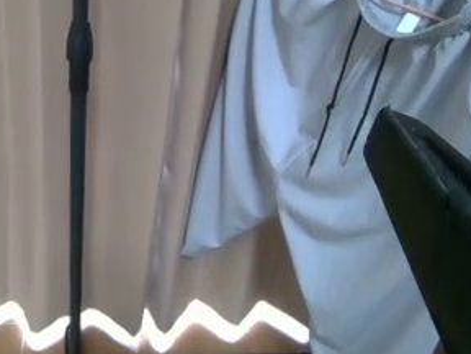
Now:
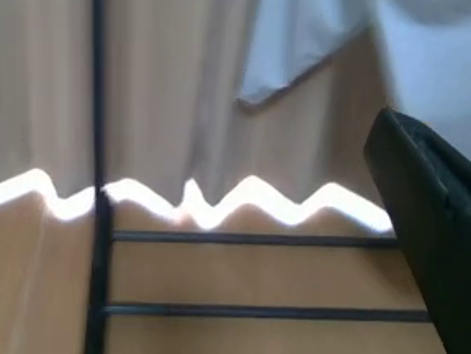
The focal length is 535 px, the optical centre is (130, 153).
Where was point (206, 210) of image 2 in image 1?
[160, 336]
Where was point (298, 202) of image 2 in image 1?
[235, 323]
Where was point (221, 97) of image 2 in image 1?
[170, 251]
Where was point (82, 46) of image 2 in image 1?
[55, 216]
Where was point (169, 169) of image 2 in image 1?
[127, 302]
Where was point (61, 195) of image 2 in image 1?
[34, 330]
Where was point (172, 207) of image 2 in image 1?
[131, 336]
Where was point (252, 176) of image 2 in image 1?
[196, 300]
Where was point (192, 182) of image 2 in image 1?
[147, 311]
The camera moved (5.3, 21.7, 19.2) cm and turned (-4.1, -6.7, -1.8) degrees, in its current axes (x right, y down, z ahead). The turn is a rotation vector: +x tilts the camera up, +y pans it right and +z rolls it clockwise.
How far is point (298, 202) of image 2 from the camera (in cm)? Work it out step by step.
Same point in image 1: (235, 323)
Lens distortion: small
Corrected for the turn = (235, 323) rotated by (4.1, 6.7, 1.8) degrees = (294, 290)
Disparity in y = 290 - 202 = 88 px
Pixels from centre = 290 - 153 = 137 px
Depth = (focal length * move down - pixels from centre * move ahead) / disparity = (535 * 21.7 - 137 * 19.2) / 88 = (11609.5 - 2630.4) / 88 = 8979.1 / 88 = 102.0 cm
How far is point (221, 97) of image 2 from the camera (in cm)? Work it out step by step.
Same point in image 1: (170, 251)
Lens distortion: small
Corrected for the turn = (170, 251) rotated by (4.1, 6.7, 1.8) degrees = (230, 215)
Disparity in y = 215 - 97 = 118 px
Pixels from centre = 215 - 153 = 62 px
Depth = (focal length * move down - pixels from centre * move ahead) / disparity = (535 * 21.7 - 62 * 19.2) / 118 = (11609.5 - 1190.4) / 118 = 10419.1 / 118 = 88.3 cm
